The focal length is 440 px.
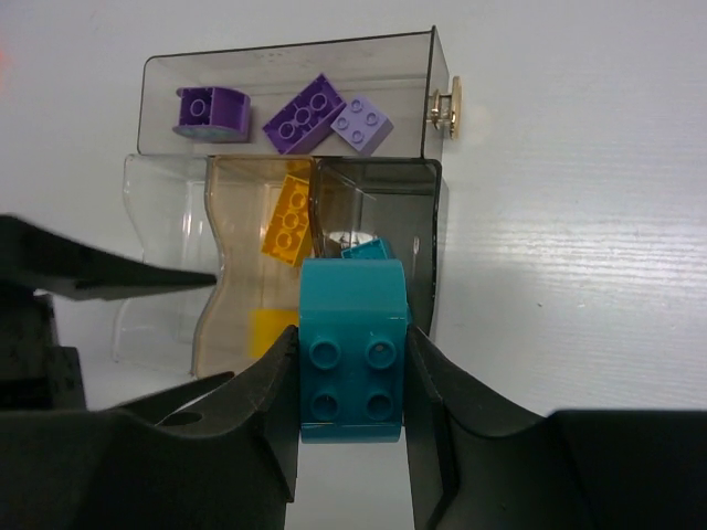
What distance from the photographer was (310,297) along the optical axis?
5.12 inches

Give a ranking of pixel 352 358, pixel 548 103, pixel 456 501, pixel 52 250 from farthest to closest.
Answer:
pixel 548 103
pixel 52 250
pixel 352 358
pixel 456 501

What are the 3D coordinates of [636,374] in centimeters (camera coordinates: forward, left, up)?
(27.2, -17.6, -6.8)

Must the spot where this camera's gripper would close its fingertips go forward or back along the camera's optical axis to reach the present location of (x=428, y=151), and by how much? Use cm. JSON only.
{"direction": "forward", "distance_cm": 11.5}

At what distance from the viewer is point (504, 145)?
0.984 feet

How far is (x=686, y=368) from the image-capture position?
263 millimetres

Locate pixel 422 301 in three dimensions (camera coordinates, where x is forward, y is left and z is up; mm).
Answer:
(315, -46, -25)

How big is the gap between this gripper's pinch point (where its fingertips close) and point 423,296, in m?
0.173

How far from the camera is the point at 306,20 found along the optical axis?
349 mm

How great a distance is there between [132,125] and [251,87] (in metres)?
0.135

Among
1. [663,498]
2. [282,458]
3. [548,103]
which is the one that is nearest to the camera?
[663,498]

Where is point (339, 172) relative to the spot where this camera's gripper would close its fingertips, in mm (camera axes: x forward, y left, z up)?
(147, 11, 88)

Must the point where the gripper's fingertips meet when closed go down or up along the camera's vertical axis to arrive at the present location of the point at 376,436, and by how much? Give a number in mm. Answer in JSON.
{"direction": "down", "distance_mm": 28}

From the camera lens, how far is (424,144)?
0.825 ft

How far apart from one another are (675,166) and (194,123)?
340mm

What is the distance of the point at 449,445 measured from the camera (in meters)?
0.074

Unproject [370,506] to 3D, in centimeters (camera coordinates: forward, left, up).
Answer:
(32.7, -0.9, -18.1)

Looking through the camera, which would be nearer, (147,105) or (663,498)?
(663,498)

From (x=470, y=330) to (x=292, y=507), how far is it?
0.204 metres

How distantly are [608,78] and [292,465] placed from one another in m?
0.302

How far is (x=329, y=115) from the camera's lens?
315 millimetres

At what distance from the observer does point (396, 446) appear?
0.322 metres

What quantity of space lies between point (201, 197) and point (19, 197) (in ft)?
0.769

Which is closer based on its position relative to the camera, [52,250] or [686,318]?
[52,250]

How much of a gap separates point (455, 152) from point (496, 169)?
31 millimetres

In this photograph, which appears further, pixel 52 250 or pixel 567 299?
pixel 567 299

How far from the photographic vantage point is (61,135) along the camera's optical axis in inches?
17.16
